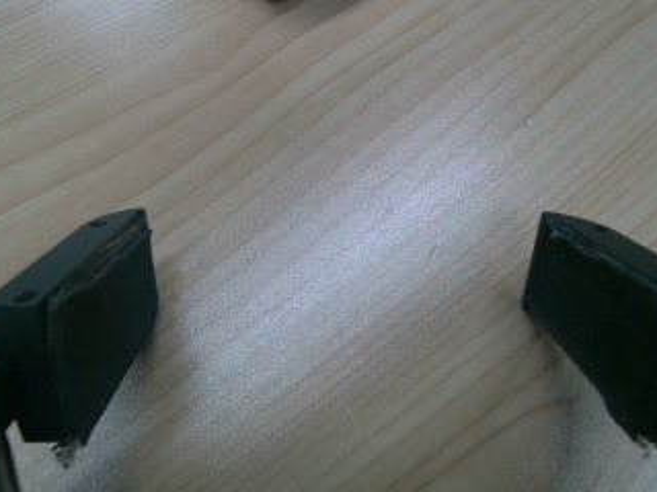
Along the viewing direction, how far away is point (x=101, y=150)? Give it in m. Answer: 0.115 m
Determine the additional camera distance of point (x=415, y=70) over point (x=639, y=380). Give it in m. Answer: 0.063 m
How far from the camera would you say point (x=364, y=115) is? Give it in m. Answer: 0.124 m
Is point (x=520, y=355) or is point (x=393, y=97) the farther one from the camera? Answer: Point (x=393, y=97)
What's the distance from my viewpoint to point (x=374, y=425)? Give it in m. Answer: 0.092 m
